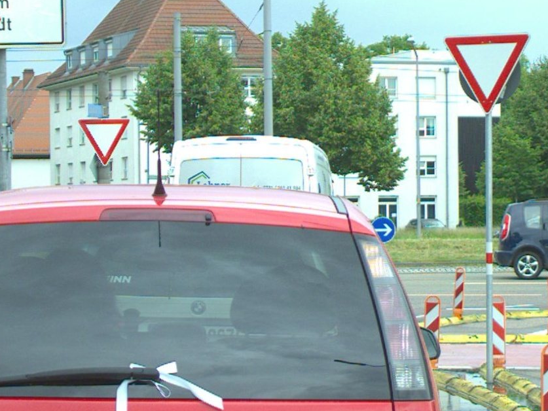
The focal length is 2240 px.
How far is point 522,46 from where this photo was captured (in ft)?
68.2

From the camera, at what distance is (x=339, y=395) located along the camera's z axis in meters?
5.67

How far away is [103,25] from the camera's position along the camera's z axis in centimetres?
2515

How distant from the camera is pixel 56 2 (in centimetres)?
2496

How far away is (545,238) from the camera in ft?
151

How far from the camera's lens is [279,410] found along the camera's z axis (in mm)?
5764

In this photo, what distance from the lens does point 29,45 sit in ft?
81.8
